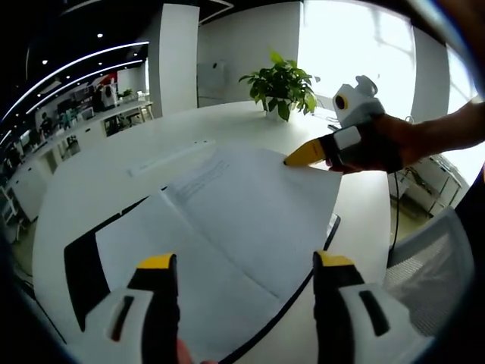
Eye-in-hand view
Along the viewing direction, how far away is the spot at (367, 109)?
15.2 cm
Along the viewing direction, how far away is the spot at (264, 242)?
21.5 cm
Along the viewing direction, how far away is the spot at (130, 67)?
397.5 cm
